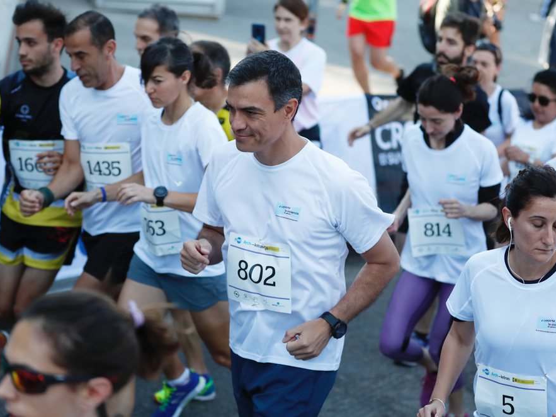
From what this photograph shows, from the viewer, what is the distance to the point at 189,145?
4.35 m

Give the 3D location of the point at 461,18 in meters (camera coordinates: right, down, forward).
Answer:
(1.37, -1.42, 6.33)

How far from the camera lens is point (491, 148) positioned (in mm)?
4725

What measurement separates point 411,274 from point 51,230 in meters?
2.16

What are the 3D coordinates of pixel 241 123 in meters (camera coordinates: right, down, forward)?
(-0.14, -0.32, 3.21)

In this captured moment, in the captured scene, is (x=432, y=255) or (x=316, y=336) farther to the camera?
(x=432, y=255)

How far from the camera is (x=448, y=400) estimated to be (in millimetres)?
4803

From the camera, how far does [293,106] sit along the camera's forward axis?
331 cm

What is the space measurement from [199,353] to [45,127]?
1.64m

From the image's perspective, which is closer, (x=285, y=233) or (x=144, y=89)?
(x=285, y=233)

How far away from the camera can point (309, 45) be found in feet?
23.6

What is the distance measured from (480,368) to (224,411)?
204 centimetres

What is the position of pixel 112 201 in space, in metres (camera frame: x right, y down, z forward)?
(-0.95, -0.04, 4.87)

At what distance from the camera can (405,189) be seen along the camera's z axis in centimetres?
556

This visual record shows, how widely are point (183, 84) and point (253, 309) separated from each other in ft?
4.97

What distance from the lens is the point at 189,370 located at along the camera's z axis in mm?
4952

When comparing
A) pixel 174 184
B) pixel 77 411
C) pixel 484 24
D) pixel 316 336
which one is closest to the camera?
pixel 77 411

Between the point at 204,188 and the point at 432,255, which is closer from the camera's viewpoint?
the point at 204,188

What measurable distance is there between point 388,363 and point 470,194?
1.43m

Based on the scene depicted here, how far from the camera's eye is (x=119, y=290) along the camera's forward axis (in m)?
5.06

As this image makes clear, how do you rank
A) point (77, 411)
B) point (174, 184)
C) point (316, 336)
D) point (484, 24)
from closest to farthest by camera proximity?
point (77, 411) < point (316, 336) < point (174, 184) < point (484, 24)

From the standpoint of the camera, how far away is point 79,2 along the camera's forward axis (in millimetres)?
13361

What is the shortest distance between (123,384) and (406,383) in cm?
336
